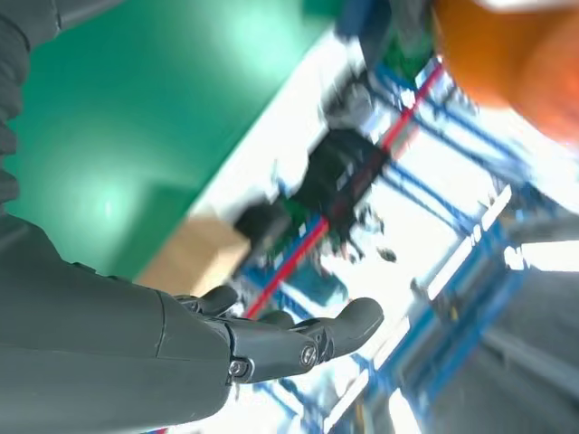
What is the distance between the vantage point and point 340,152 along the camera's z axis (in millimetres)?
1882

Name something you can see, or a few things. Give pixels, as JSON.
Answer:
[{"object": "lifted bottle", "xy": [562, 63]}]

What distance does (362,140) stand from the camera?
1.861 m

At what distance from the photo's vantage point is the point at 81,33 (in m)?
0.394

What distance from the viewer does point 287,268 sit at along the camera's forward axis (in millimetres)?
2584
